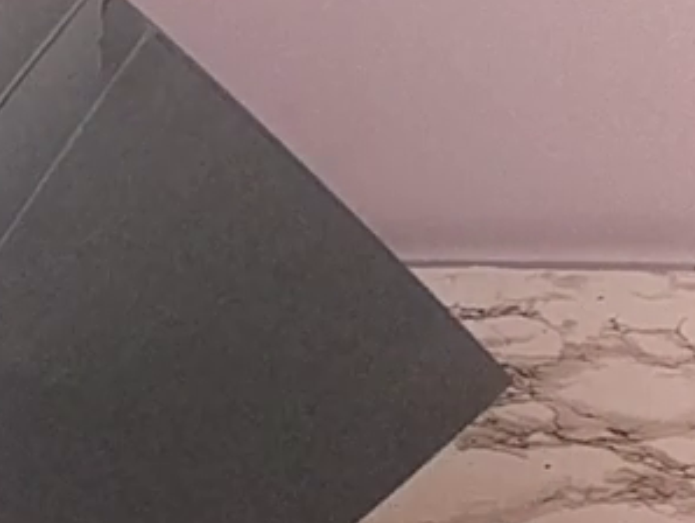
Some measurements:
Looking from the camera, how much further away is point <416, 152> than point <157, 367>?
about 58.2 cm

Can you see whether point <378, 159> or point <171, 370> is farther from the camera?
point <378, 159>

Range to point <12, 206>?
about 14.6 cm

Where along the depth axis is point <194, 187>, counting from the camera?
about 14.6 cm

Point <246, 265> — depth?
about 14.8 cm

